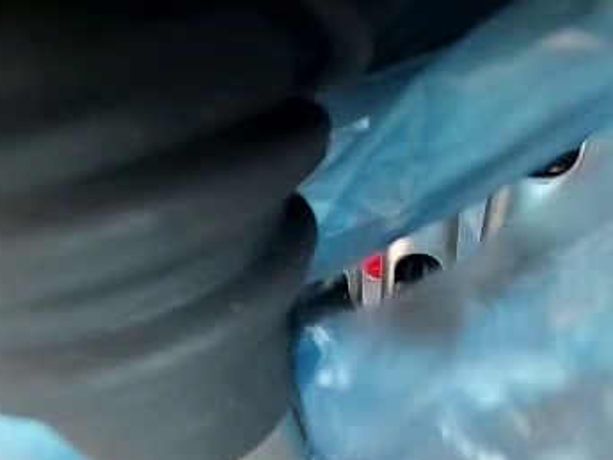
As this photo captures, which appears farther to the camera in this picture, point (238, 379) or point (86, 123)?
point (238, 379)

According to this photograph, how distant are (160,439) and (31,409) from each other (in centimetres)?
1.9

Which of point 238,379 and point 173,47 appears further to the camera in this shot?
point 238,379

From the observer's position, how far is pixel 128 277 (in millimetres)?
67

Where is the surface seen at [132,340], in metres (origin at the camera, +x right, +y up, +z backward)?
(-0.023, -0.015, -0.075)

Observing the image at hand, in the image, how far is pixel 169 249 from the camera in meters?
0.066

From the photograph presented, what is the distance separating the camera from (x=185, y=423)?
0.088 m

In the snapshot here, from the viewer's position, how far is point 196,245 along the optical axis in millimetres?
68

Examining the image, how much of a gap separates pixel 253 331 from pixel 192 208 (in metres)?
0.025

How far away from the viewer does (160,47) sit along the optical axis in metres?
0.059

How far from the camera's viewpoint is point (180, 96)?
0.062m

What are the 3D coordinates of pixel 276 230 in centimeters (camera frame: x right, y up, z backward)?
(-0.4, 0.0, -7.7)

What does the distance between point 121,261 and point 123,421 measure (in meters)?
0.034

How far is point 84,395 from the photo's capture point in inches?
3.16

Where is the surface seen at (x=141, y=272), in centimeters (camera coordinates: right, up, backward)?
(-1.9, -0.5, -6.7)

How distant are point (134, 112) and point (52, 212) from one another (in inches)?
0.52

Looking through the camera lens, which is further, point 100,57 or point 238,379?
point 238,379

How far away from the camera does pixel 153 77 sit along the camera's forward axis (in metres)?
0.059

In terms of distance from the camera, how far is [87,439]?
0.089 metres
